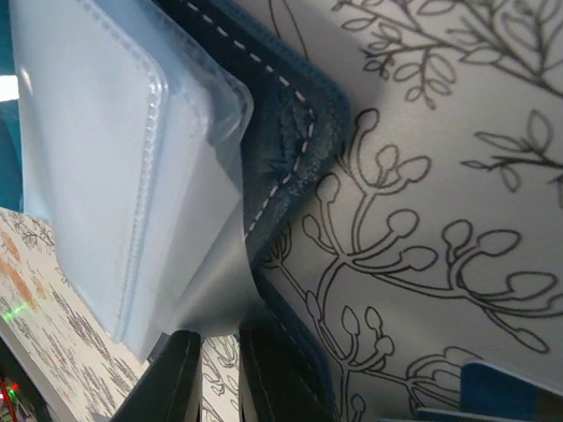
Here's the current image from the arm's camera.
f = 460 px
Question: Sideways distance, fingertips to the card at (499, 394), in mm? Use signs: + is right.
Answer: 35

